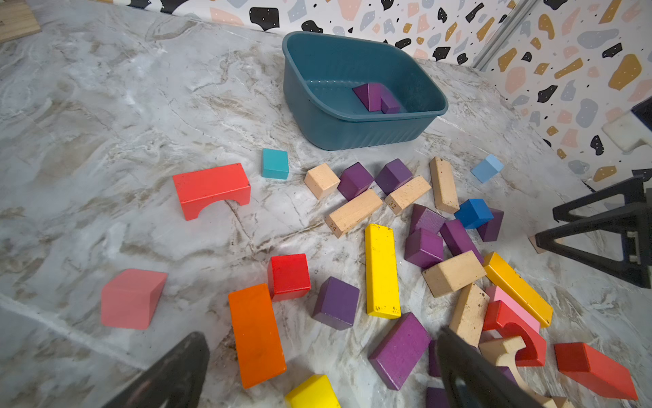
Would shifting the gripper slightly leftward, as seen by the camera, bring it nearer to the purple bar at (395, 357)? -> no
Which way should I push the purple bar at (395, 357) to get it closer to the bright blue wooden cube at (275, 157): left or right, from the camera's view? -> left
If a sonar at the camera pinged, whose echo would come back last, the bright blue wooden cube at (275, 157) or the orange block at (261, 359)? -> the bright blue wooden cube
